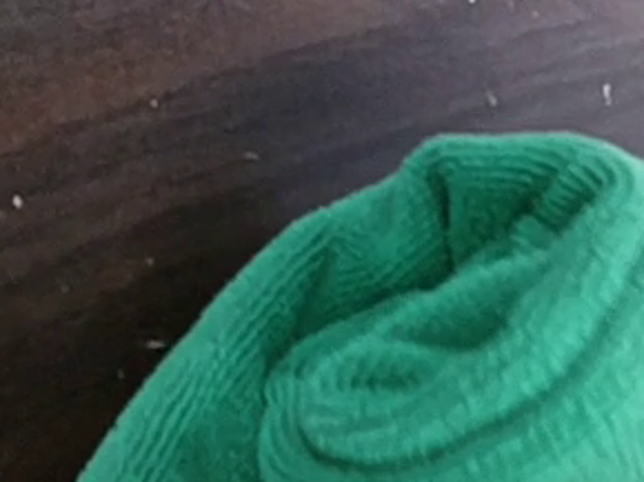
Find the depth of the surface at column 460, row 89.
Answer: approximately 166 millimeters
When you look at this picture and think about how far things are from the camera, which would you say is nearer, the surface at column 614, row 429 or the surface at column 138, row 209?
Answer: the surface at column 614, row 429
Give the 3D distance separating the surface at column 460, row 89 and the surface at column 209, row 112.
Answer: approximately 67 millimeters
